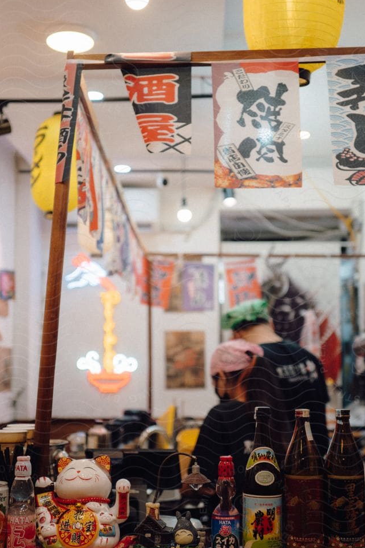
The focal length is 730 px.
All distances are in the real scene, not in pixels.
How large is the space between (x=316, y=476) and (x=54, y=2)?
3.04 metres

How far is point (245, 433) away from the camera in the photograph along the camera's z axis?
297 cm

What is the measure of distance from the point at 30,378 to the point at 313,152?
3.46 metres

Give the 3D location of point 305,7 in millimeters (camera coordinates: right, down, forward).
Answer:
(361, -780, 2161)

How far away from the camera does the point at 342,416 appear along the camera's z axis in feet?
5.49

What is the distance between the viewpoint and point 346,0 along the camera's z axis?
4.11 meters

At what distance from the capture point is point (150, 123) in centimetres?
212

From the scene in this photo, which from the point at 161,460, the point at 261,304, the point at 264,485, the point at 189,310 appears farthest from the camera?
the point at 189,310

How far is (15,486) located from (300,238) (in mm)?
7563

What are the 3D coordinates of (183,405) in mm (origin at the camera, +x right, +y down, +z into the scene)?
(15, 1305, 7233)

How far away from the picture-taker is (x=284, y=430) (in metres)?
3.34

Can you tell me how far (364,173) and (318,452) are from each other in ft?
2.70

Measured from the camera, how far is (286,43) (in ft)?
7.15

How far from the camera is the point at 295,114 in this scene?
2.09 m

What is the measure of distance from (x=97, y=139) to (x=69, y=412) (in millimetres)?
4833

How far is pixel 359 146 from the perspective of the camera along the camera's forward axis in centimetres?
210

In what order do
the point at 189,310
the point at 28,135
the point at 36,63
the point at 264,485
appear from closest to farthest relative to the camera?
the point at 264,485
the point at 36,63
the point at 28,135
the point at 189,310

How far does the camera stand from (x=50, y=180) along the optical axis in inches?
161

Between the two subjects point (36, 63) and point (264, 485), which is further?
point (36, 63)

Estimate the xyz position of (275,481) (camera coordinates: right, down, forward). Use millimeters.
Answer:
(213, 475, 1669)

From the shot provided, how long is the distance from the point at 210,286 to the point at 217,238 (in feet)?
2.21

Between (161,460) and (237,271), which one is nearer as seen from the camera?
(161,460)

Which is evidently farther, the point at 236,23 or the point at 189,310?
the point at 189,310
